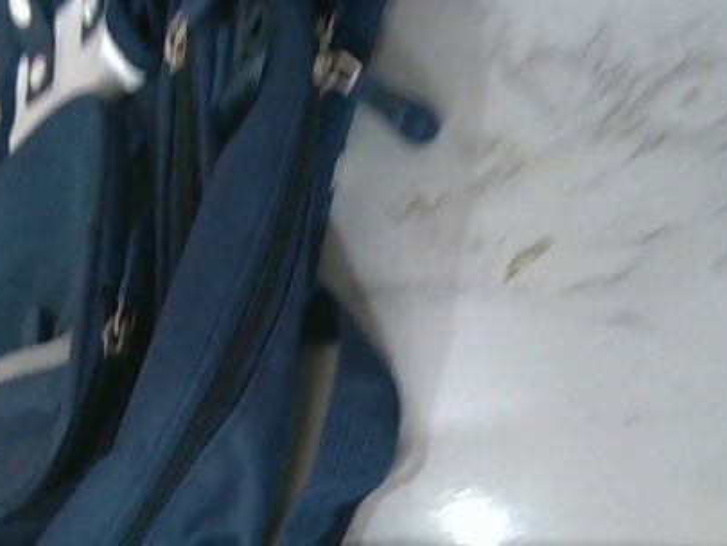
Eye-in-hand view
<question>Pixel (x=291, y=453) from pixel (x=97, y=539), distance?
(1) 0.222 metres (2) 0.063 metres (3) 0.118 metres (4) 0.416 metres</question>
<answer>2</answer>
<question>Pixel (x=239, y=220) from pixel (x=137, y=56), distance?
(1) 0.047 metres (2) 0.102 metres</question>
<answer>2</answer>
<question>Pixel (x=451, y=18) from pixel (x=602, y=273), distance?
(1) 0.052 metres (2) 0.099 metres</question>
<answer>2</answer>
